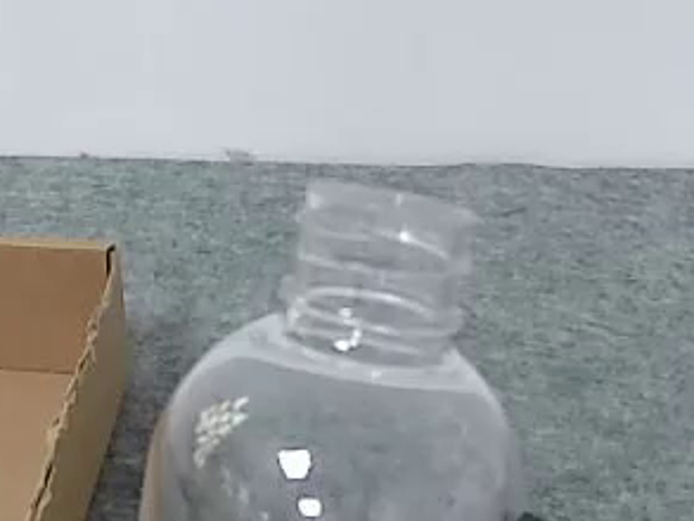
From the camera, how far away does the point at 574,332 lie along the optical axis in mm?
400

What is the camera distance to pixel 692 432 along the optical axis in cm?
35.7

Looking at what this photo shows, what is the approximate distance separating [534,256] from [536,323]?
0.04 metres

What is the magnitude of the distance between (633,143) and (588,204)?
4.5 centimetres

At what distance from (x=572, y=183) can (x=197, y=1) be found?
185mm

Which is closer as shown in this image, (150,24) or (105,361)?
(105,361)

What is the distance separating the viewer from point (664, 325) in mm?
406

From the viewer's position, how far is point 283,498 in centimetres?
11.7

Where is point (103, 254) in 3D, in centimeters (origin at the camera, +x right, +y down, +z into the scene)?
(-7.7, -0.2, 33.8)

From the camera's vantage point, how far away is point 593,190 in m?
0.49

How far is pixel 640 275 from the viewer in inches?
17.04

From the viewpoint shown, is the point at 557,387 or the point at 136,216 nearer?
the point at 557,387

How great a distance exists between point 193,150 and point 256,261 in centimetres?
9.4

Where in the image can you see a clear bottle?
(337, 361)

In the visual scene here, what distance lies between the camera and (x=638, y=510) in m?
0.33

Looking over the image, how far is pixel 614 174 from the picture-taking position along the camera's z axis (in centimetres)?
50.1

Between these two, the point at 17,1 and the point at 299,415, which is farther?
the point at 17,1

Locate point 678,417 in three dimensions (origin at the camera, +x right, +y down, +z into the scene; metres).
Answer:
(0.113, 0.054, 0.362)
